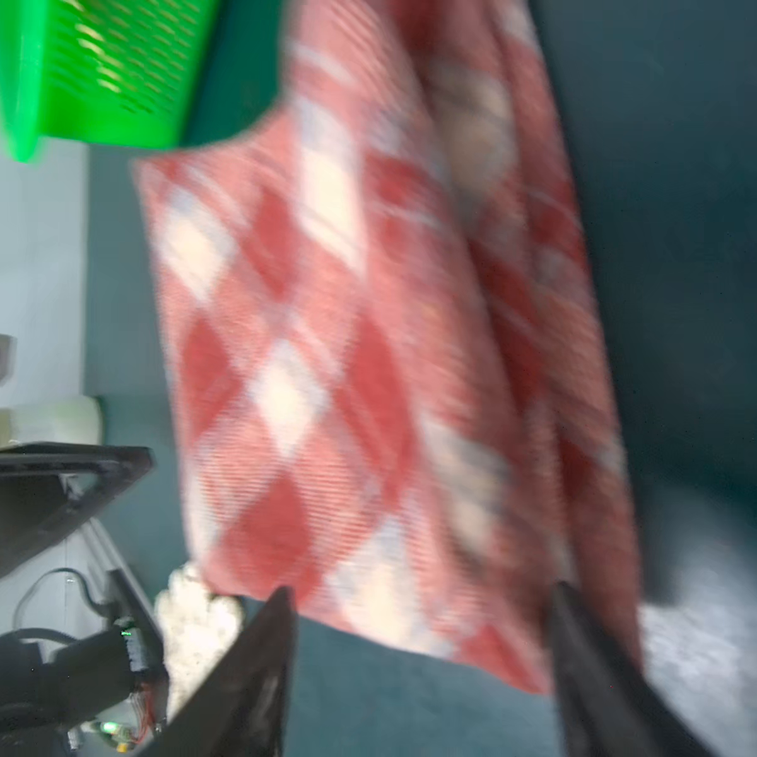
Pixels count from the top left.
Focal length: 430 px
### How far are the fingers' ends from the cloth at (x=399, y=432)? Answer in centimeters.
5.5cm.

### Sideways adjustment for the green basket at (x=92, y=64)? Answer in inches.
Approximately 7.8in left.

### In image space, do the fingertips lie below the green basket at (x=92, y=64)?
Yes.

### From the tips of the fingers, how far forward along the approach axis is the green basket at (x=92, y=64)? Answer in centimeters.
About 25.5cm along the axis.

